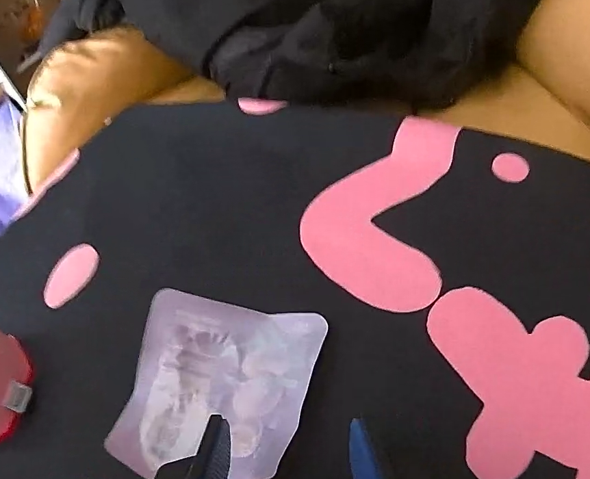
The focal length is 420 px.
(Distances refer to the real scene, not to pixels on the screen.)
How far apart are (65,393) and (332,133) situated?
0.195 metres

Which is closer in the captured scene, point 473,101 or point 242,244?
point 242,244

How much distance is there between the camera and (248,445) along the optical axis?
0.132 meters

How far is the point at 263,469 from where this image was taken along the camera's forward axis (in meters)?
0.126

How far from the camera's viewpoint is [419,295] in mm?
159

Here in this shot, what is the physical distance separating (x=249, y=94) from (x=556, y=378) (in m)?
0.279

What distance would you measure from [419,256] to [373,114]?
0.105 m

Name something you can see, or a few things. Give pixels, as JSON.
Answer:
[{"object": "clear plastic blister wrapper", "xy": [220, 382]}]

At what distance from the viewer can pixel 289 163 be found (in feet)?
0.747

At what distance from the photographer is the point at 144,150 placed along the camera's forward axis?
0.287 m

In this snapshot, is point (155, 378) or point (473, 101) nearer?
point (155, 378)

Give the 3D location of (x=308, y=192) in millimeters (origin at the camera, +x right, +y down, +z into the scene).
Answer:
(7, -23, 210)

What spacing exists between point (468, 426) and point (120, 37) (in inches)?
20.26

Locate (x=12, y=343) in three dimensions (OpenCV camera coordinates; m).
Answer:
(-0.151, 0.048, 0.184)

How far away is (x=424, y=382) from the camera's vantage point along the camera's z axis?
13.5 cm

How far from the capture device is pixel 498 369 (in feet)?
0.430

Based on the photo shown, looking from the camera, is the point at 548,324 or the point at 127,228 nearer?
the point at 548,324

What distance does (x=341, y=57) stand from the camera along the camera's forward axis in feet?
0.882
